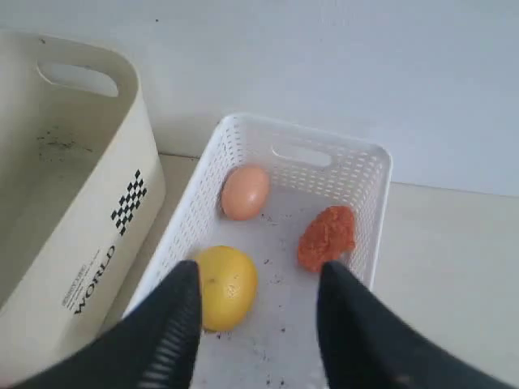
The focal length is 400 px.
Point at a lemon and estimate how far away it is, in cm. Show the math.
Location: (228, 271)
Edges: (223, 246), (233, 327)
Span in pixels = sqrt((233 - 223)^2 + (327 - 246)^2) = 82 px
True span ≈ 6.2 cm
Depth = focal length * true span / span in pixels = 400 * 6.2 / 82 = 30.2 cm
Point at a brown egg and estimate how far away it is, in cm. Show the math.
Location: (246, 190)
Edges: (245, 165), (245, 220)
Span in pixels = 220 - 165 = 55 px
True span ≈ 5.2 cm
Depth = focal length * true span / span in pixels = 400 * 5.2 / 55 = 37.8 cm
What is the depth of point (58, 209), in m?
0.392
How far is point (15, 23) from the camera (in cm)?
32.3
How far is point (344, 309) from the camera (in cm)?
9.1
